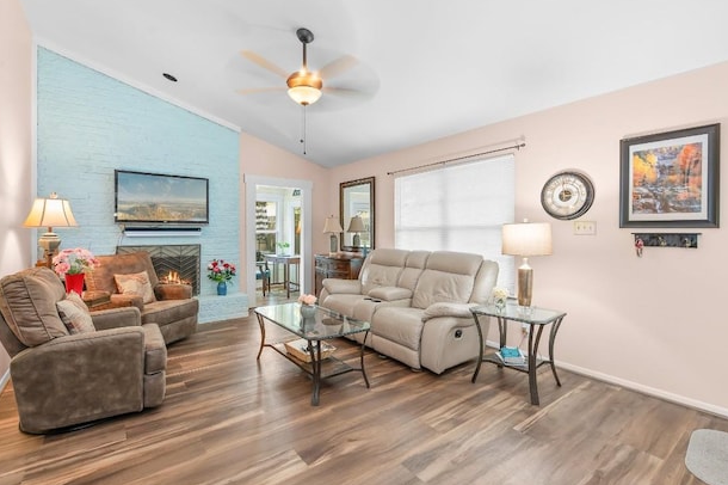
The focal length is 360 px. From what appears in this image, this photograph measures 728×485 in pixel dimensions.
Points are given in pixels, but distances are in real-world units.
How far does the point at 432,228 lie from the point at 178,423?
3.46 meters

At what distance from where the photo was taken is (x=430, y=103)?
3.73 m

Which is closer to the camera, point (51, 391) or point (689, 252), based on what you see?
point (51, 391)

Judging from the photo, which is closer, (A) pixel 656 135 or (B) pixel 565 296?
(A) pixel 656 135

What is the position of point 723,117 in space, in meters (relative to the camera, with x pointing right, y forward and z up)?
(2.49, 2.51, 0.86)

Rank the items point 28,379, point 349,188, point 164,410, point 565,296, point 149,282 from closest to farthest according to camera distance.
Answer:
1. point 28,379
2. point 164,410
3. point 565,296
4. point 149,282
5. point 349,188

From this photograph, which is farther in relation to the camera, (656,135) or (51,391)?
(656,135)

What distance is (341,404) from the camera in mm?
2652

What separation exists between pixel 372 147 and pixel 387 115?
3.41ft

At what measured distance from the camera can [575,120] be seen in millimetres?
3250

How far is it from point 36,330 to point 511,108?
415 cm

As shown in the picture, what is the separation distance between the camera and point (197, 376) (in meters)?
3.12

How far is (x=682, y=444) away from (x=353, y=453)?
78.5 inches

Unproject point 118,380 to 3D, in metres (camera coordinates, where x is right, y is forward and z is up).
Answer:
(-1.64, 2.37, -0.92)

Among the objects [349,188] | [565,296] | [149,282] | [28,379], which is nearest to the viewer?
[28,379]

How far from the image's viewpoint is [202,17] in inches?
120

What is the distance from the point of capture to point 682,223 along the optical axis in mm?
2686

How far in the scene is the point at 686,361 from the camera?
2675 millimetres

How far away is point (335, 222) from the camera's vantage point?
5844 millimetres

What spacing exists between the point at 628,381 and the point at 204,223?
525cm

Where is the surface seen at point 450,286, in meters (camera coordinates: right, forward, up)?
(0.90, 3.75, -0.46)

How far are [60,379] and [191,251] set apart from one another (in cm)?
309

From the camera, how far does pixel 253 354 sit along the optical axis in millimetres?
3718
